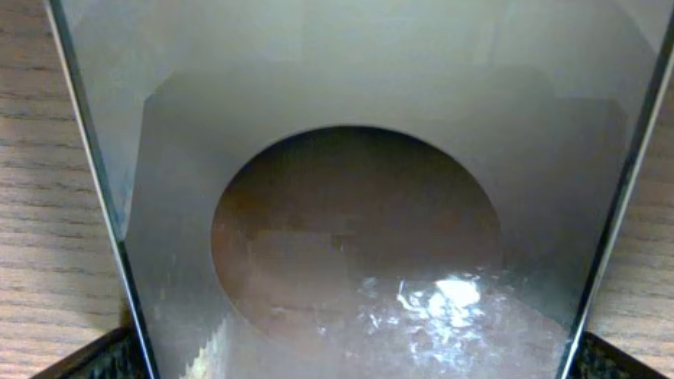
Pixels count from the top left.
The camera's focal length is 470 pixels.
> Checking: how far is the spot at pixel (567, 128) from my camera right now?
about 6.5 cm
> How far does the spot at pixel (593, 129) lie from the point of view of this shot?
about 6.5 cm
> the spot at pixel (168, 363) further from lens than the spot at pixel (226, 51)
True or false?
true
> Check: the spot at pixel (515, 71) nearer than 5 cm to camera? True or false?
false
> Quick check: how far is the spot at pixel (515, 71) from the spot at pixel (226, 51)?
about 3.8 cm
